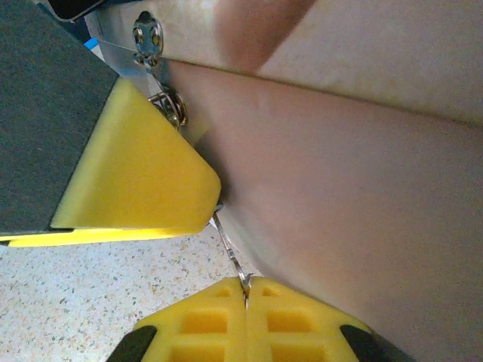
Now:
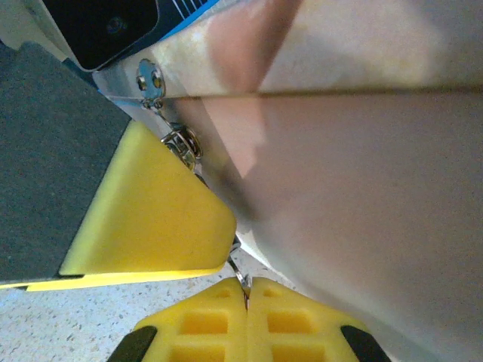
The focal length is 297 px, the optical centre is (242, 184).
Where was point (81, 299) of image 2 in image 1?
[71, 265]
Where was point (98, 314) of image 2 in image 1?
[91, 278]
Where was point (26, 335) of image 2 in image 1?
[13, 303]
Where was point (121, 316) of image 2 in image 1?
[115, 278]
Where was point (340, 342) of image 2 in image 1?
on the gripper
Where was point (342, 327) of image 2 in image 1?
on the gripper
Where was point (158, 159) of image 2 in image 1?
moved
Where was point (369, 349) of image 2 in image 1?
on the gripper
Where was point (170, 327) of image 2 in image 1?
on the gripper
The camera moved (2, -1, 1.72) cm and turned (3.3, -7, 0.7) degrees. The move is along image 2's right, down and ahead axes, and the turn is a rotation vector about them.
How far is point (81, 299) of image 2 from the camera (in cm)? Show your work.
Match in image 1: (71, 265)
Lens distortion: small
With the camera's turn undone = (71, 265) rotated by (-3.3, 7, -0.7) degrees = (115, 280)
Disparity in x = 115 - 81 = 34 px
Pixels from centre = 115 - 242 = -127 px
Depth = (focal length · move right - pixels from centre · move ahead) / disparity = (297 · 2 - (-127) · 1.72) / 34 = (594 - (-218.44)) / 34 = 812.44 / 34 = 23.9 cm
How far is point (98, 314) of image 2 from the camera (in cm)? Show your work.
Match in image 1: (91, 278)
Lens distortion: small
With the camera's turn undone = (91, 278) rotated by (-3.3, 7, -0.7) degrees = (133, 293)
Disparity in x = 133 - 98 = 35 px
Pixels from centre = 133 - 242 = -109 px
Depth = (focal length · move right - pixels from centre · move ahead) / disparity = (297 · 2 - (-109) · 1.72) / 35 = (594 - (-187.48)) / 35 = 781.48 / 35 = 22.3 cm
